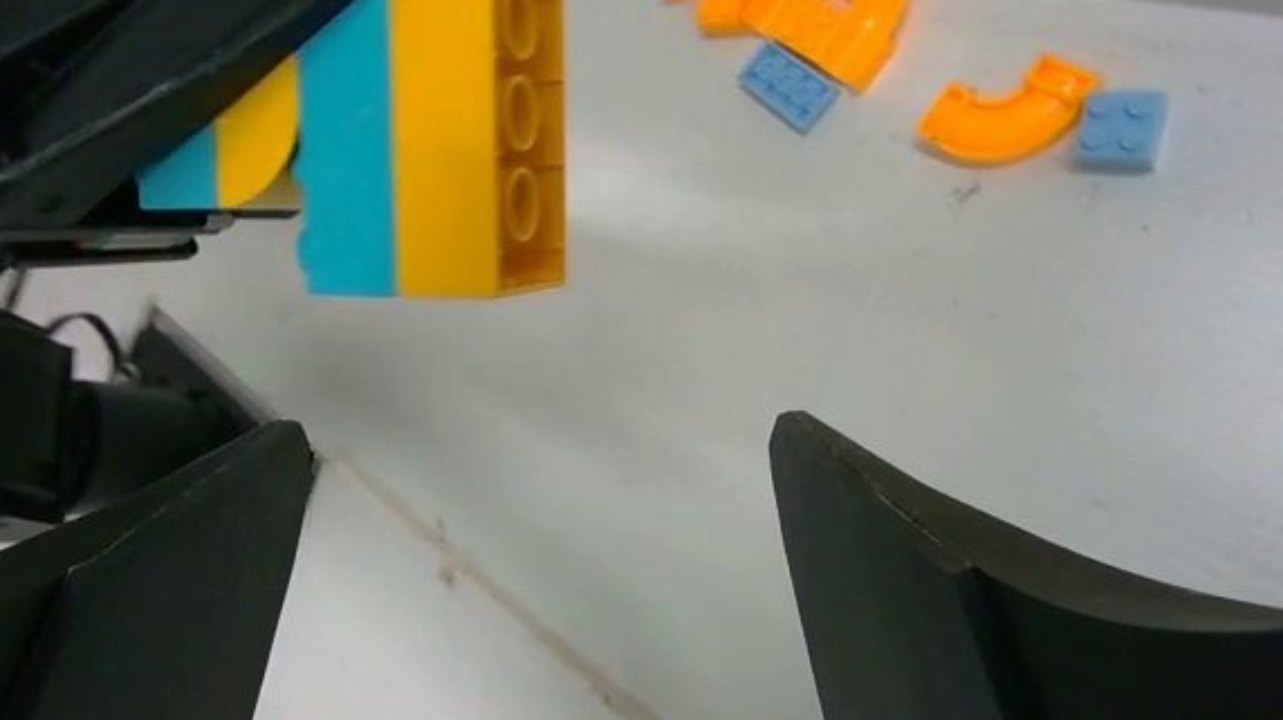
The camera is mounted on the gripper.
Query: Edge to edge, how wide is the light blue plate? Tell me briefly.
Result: Maybe 17 mm.
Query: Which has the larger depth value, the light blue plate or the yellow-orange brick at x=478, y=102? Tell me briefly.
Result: Probably the light blue plate.
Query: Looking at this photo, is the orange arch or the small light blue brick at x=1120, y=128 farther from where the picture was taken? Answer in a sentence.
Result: I think the orange arch.
